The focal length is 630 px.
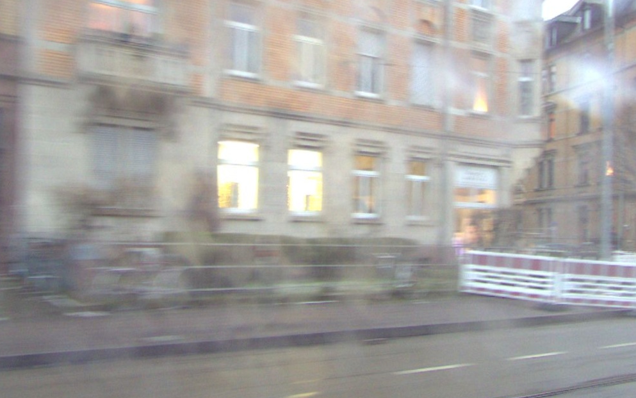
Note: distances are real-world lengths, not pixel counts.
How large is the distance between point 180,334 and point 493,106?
19572 mm

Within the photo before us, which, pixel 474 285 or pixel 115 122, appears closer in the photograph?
pixel 474 285

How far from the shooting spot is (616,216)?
563 inches

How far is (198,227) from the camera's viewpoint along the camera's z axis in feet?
56.2

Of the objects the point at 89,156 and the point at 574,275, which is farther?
the point at 89,156

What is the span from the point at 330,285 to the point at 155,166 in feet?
21.3

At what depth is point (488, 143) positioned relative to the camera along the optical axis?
2533cm

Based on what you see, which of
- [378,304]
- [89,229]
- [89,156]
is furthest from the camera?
[89,156]

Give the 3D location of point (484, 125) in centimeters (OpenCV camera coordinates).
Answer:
(632, -269, 2525)

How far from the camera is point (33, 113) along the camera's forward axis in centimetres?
1530

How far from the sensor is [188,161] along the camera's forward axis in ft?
58.3

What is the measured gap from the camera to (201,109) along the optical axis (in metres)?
18.1

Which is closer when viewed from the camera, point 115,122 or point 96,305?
point 96,305

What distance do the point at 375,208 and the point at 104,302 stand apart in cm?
1326

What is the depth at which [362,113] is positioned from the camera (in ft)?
71.5

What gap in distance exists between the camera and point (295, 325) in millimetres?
9957

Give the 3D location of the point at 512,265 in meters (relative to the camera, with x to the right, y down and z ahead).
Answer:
(4.33, 1.45, 14.70)

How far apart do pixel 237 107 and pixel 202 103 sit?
121cm

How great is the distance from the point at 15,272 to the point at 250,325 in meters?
8.01

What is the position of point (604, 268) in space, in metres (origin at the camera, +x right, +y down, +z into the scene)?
(6.20, 1.46, 14.41)

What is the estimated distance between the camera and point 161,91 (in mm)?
16573

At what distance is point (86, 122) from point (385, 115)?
416 inches

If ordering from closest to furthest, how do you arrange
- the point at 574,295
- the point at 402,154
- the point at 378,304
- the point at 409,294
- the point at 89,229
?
1. the point at 89,229
2. the point at 378,304
3. the point at 574,295
4. the point at 409,294
5. the point at 402,154
